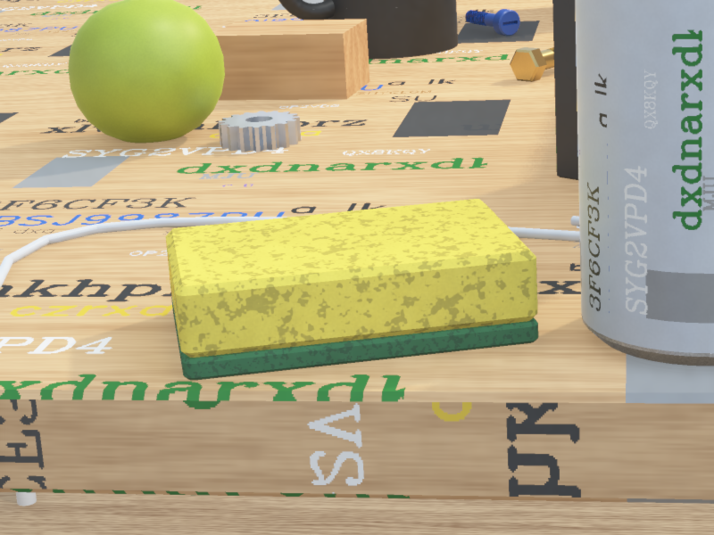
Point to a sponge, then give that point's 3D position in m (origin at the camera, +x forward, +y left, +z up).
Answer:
(348, 288), at (0.422, 0.002, -0.005)

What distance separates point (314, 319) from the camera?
42.3 centimetres

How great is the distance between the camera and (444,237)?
0.446 meters

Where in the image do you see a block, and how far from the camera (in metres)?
(294, 59), 0.782 metres

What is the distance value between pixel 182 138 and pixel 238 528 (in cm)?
158.3

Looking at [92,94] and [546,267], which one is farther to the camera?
[92,94]

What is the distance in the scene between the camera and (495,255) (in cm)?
42.8

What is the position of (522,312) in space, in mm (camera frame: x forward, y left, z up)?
(432, -44, -12)

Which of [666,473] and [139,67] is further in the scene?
[139,67]

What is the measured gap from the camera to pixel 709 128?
15.33 inches

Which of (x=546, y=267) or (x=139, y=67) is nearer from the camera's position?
(x=546, y=267)

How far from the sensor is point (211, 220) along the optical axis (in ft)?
1.866

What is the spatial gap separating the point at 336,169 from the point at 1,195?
0.434ft

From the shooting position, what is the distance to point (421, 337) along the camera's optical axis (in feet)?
1.409

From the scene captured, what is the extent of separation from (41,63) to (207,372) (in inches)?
21.94

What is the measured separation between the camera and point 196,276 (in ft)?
1.392

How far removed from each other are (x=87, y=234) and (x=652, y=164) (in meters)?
0.239

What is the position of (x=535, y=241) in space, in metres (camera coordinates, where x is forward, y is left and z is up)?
(0.529, -0.058, 0.009)

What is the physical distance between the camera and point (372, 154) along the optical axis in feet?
2.178
